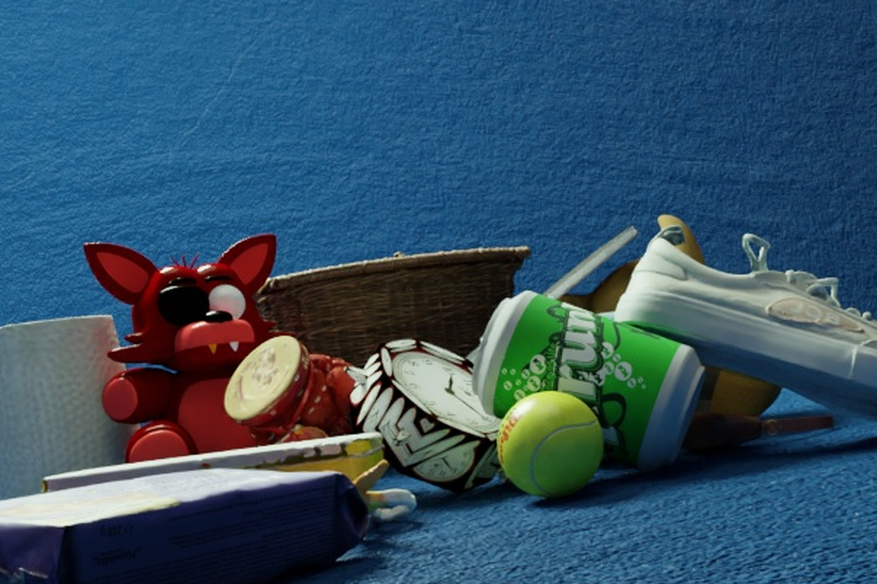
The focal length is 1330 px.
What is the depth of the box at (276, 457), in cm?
83.3
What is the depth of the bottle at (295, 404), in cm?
94.5
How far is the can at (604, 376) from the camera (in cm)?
88.0
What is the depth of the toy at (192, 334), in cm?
104.0
